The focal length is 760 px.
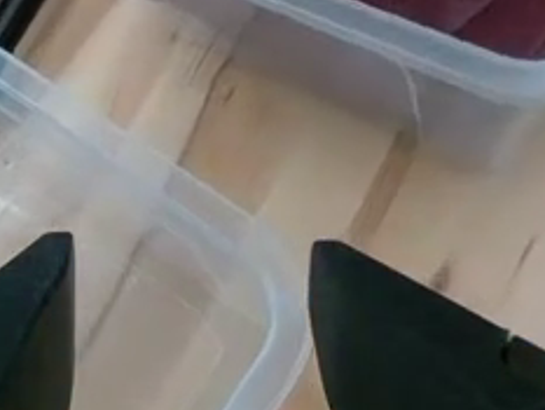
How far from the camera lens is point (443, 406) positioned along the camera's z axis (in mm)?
76

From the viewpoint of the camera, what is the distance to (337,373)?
9.9cm

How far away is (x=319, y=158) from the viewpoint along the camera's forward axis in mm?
403

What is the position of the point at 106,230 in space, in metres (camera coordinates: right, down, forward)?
(-0.092, 0.014, 0.410)

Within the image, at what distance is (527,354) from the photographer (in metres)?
0.078

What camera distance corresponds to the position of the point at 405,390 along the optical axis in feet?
0.272

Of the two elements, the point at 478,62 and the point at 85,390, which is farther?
the point at 85,390

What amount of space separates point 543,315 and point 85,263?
0.224 meters

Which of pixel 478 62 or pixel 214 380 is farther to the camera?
pixel 214 380

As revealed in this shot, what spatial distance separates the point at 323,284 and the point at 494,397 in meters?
0.035

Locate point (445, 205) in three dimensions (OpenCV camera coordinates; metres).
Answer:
(0.081, -0.001, 0.389)

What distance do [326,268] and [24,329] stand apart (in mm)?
42

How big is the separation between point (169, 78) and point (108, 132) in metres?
0.169

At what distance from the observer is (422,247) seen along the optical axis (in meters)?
0.385

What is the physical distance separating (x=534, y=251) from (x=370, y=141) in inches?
3.56

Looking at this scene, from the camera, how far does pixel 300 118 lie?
0.410 metres

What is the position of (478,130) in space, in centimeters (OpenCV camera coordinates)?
(9.9, -3.8, 39.7)

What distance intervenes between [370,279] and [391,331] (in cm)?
1.1

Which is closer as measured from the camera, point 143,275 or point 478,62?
point 478,62

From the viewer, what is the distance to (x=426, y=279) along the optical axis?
0.381 metres

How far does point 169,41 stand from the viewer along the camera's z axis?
43.4 centimetres
